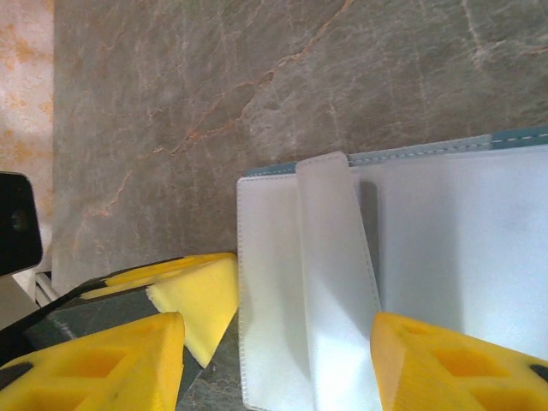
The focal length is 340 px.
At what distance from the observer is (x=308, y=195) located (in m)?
0.123

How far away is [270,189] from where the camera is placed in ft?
0.472

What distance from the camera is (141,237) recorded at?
0.815ft

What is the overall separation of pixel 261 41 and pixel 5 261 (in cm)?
14.3

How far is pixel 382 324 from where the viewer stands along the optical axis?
0.084 metres

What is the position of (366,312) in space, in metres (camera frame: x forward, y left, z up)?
(0.109, -0.029, -0.036)

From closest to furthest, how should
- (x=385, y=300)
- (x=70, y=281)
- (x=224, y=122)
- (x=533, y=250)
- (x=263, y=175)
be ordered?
(x=533, y=250)
(x=385, y=300)
(x=263, y=175)
(x=224, y=122)
(x=70, y=281)

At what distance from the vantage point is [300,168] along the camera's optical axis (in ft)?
0.418

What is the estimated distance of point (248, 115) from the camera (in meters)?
0.163

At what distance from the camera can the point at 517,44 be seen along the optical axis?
8.8 cm

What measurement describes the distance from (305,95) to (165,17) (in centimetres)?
14.0

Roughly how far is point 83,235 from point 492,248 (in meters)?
0.364

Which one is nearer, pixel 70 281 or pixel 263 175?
pixel 263 175

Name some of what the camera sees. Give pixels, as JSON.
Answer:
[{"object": "clear sleeves", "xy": [333, 282]}]

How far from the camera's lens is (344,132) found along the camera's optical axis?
4.94 inches

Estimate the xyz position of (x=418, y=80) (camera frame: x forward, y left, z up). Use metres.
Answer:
(0.106, -0.045, 0.039)

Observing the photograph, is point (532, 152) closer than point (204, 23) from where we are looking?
Yes

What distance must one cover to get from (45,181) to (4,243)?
0.438 meters
